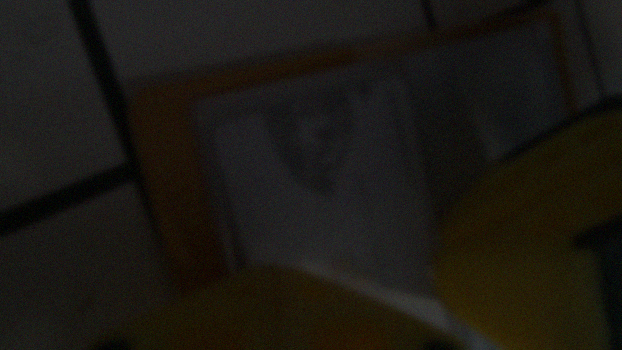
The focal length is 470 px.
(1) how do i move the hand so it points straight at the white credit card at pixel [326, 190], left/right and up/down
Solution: 0.012 m to the right and 0.012 m up.
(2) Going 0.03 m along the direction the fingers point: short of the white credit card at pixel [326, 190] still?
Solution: No.
